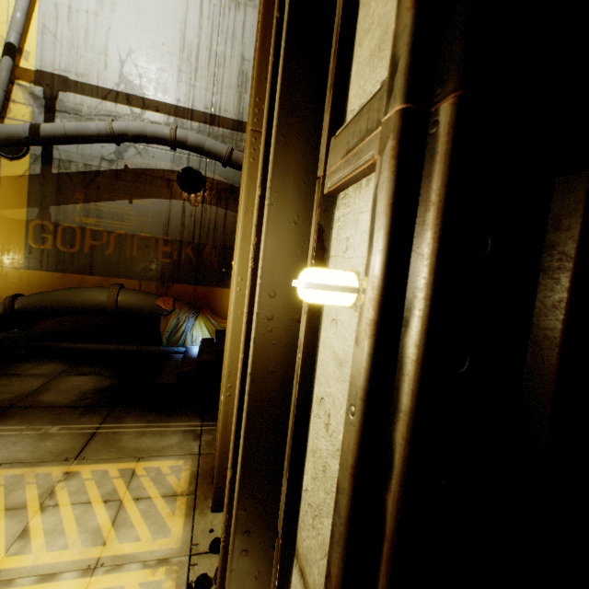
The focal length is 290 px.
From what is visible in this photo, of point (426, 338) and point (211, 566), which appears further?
point (211, 566)

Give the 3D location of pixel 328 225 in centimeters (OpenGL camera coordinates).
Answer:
(13, 27, -116)

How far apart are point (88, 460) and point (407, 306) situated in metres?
4.68

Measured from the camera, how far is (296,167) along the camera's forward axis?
1278mm

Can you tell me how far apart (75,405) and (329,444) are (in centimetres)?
578

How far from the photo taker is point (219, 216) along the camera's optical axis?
31.5ft

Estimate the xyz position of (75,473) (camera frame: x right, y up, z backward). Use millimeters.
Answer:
(-2601, -2121, -3490)

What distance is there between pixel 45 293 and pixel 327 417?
9.33m

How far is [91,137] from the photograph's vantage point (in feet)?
24.8

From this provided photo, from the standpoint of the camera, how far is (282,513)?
1.24 metres

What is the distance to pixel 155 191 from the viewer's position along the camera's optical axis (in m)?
9.07

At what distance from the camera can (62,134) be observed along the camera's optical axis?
7.35 meters

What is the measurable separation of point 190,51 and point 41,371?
31.8 feet

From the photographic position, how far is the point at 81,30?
324 inches

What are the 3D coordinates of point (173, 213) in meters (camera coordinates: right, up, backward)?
(-3.80, 2.56, -9.25)

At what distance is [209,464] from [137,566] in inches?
56.0

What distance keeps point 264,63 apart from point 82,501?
487cm

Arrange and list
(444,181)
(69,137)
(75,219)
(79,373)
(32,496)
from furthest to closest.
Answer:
(75,219) > (69,137) > (79,373) > (32,496) > (444,181)

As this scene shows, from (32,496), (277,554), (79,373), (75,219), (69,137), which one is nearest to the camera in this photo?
(277,554)

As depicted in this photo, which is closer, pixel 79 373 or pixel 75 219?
pixel 79 373

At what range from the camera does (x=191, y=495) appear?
3.35 metres

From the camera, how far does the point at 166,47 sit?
28.9 ft

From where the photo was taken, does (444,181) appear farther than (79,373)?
No
